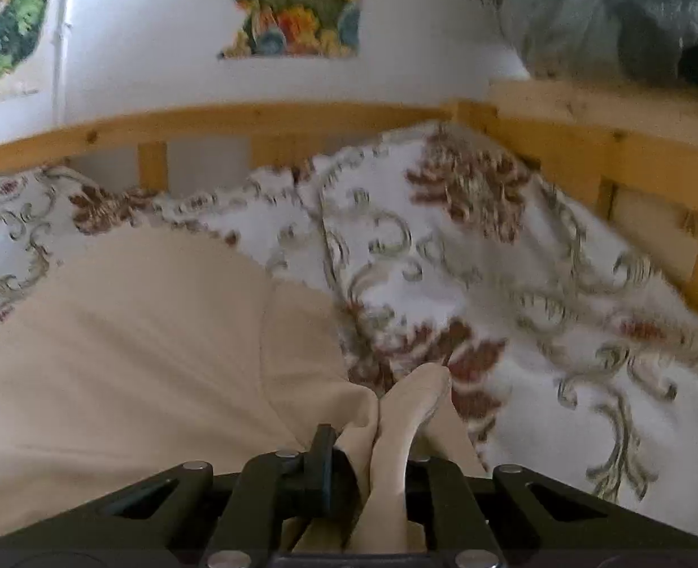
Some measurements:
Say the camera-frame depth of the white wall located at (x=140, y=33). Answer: It's 59.1 centimeters away.
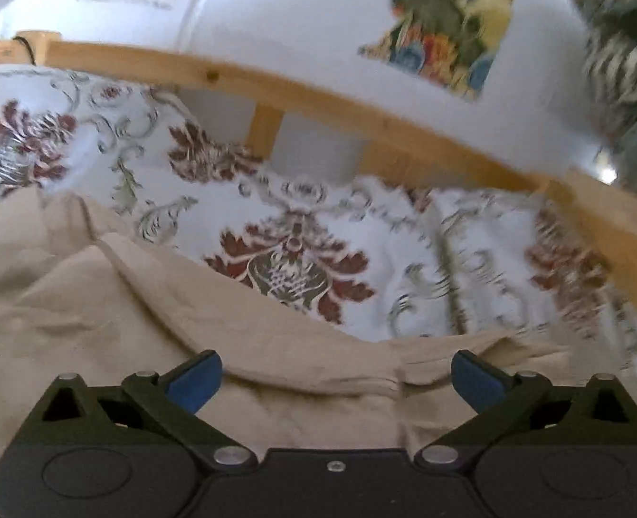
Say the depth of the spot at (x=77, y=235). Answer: It's 27.4 centimeters away.
